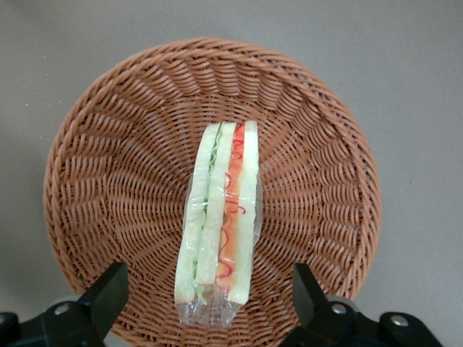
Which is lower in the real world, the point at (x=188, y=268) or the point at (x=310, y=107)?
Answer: The point at (x=310, y=107)
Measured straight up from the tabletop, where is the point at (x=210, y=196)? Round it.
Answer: Around 9 cm
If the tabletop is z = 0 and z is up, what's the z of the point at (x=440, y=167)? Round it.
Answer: Around 0 cm
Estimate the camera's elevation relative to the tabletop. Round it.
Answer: Around 29 cm
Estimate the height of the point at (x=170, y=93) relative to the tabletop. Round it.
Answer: Around 2 cm
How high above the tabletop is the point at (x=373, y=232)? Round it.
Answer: Around 6 cm
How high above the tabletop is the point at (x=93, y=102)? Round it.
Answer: Around 6 cm
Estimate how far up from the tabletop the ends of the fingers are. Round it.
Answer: Around 13 cm
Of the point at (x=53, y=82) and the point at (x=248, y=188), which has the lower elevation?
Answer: The point at (x=53, y=82)
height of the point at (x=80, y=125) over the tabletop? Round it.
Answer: Around 5 cm
